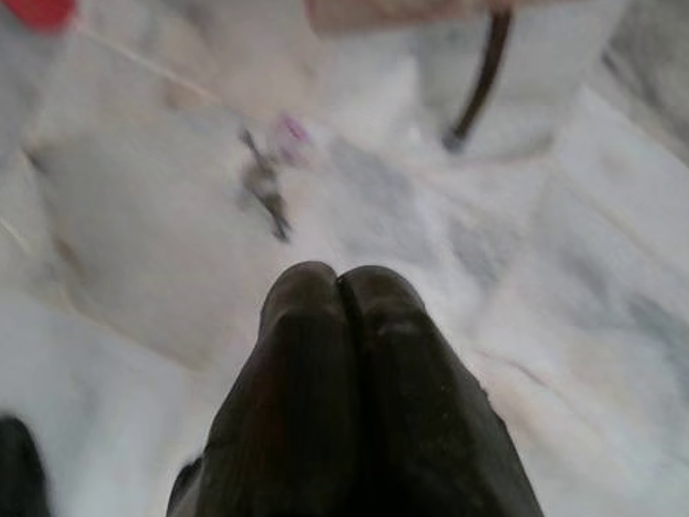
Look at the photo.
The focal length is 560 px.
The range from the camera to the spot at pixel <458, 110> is 28.6 in.
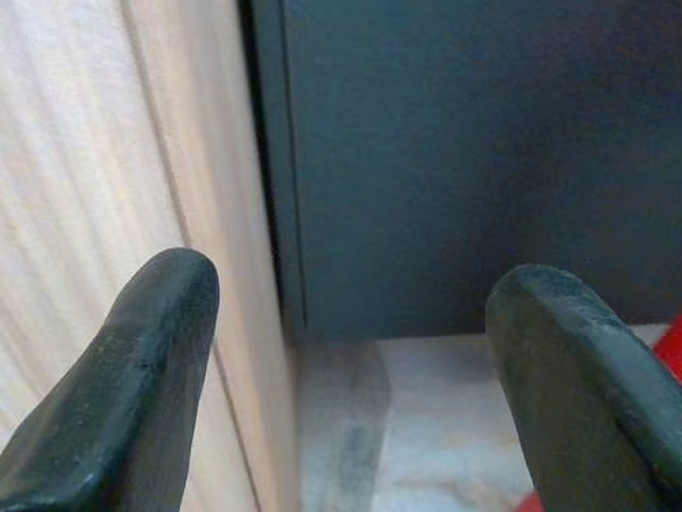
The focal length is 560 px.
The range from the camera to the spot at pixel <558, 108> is 15.0 in.
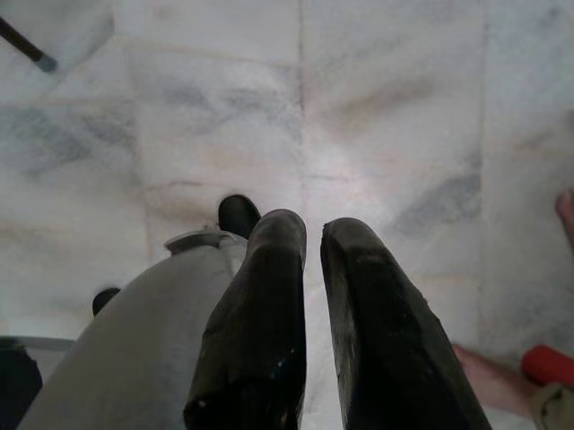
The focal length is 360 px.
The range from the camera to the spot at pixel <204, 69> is 23.9 in.
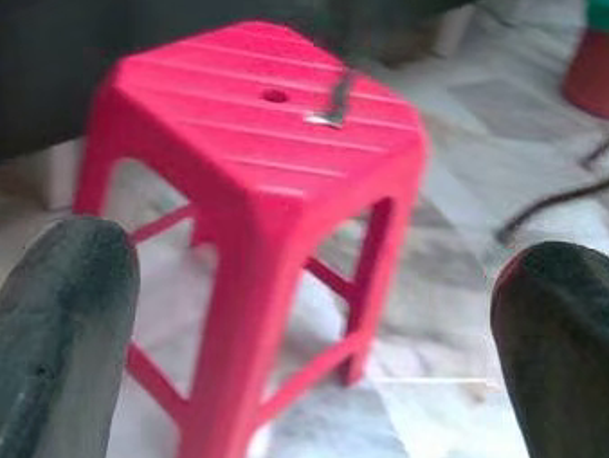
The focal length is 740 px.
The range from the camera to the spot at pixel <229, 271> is 27.0 in.
